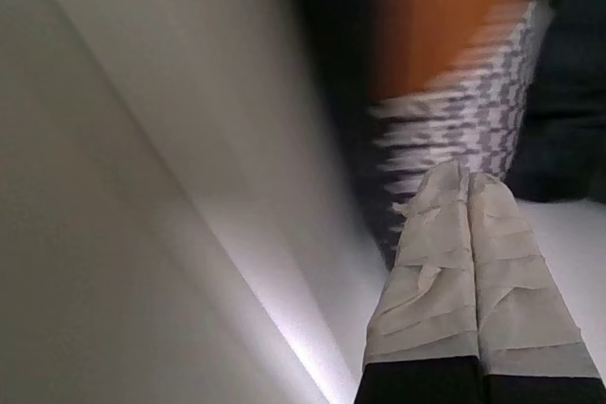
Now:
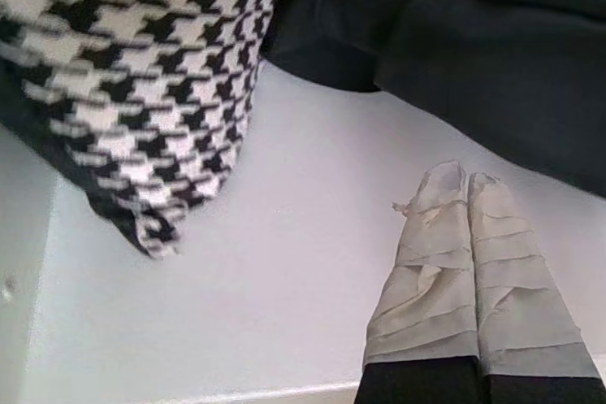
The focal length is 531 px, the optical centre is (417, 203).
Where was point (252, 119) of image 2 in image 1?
hidden
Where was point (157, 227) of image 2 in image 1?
hidden
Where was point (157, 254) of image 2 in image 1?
hidden
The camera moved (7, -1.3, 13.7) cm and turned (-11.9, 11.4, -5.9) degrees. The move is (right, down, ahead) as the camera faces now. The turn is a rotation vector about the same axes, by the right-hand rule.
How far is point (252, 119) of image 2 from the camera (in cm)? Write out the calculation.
Same point in image 1: hidden, so can't triangulate
Estimated depth ≈ 32.8 cm
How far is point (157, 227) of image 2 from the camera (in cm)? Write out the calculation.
Same point in image 1: hidden, so can't triangulate
Estimated depth ≈ 27.1 cm
